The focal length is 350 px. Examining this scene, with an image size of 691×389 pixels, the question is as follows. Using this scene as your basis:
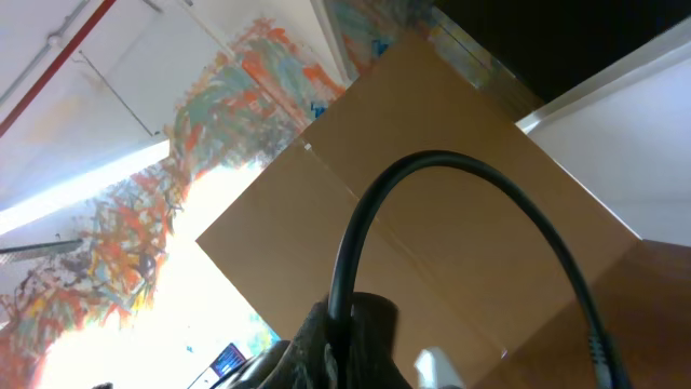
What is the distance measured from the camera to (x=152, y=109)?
243.3 centimetres

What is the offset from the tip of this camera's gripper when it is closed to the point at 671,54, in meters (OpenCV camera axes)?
(0.387, -0.199, 0.315)

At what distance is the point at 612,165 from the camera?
0.668 meters

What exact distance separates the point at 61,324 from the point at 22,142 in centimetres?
138.2

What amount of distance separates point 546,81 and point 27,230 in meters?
3.322

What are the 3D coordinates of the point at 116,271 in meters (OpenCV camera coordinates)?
(-1.698, 0.584, 2.605)

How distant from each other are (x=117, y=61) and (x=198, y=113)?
607mm

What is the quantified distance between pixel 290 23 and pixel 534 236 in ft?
7.229

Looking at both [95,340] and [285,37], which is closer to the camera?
[285,37]

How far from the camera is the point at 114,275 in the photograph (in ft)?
8.548

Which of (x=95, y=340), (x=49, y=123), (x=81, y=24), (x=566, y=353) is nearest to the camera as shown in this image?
(x=566, y=353)

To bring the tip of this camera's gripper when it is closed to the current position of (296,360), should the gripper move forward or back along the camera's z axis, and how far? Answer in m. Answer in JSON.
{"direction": "back", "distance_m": 0.031}

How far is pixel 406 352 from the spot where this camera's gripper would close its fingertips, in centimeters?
86.9

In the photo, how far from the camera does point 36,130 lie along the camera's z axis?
2.280 meters

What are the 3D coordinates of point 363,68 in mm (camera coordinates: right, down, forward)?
(135, -816, 2283)

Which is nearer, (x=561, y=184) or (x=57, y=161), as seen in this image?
(x=561, y=184)

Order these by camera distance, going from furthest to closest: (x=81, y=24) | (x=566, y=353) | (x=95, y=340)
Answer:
(x=95, y=340) > (x=81, y=24) > (x=566, y=353)

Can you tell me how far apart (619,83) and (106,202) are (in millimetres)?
3046

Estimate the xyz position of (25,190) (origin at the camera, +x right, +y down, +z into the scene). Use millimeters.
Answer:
(-2002, -20, 2191)

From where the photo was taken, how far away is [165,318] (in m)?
2.531

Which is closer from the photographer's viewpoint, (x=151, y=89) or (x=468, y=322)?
(x=468, y=322)

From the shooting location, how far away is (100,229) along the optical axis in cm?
262.4

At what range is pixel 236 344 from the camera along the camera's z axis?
243.2 cm

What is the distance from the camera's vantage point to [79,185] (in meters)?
2.146

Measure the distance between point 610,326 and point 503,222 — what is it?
28.8 cm

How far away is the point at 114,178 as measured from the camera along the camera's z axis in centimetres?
224.1

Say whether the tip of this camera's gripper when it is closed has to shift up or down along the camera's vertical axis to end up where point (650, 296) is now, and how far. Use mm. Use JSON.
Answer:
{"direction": "down", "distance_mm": 159}
